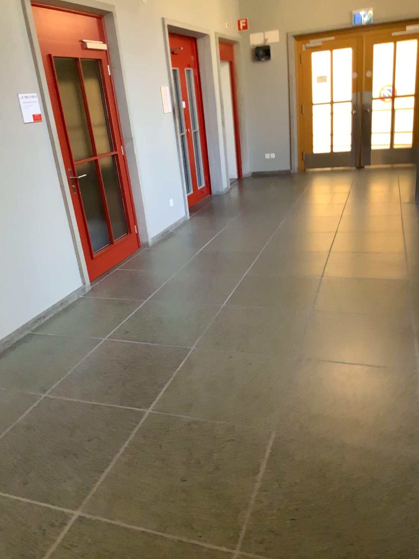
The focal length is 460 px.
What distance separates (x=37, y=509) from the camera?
6.39ft

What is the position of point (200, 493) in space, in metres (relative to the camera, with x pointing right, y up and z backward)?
(-0.03, -0.92, -1.94)

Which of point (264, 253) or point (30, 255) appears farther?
point (264, 253)

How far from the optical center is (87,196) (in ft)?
14.5

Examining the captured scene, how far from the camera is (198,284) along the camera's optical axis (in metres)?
4.12

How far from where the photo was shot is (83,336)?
11.1ft

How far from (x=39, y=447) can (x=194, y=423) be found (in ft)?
2.57

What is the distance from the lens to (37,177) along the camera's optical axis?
144 inches

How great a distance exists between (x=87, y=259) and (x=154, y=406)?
216 centimetres

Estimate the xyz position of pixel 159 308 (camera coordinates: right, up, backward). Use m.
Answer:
(-0.40, -0.28, -3.74)

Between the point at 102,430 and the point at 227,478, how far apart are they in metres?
0.74

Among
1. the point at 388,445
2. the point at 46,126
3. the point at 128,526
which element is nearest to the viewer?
the point at 128,526

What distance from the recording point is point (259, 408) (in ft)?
7.97

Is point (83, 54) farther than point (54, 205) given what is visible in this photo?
Yes

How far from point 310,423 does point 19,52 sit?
10.7 feet

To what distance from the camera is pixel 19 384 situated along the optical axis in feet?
9.41

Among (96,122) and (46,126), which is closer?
(46,126)

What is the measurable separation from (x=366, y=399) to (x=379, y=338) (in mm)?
642

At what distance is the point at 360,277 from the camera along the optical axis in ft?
12.8

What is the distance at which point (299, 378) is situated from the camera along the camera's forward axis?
2643mm

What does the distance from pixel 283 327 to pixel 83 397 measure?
4.58 ft

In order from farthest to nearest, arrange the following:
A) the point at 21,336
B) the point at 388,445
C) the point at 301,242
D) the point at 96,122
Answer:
the point at 301,242
the point at 96,122
the point at 21,336
the point at 388,445

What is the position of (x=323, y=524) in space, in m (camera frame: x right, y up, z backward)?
(0.43, -0.95, -1.74)
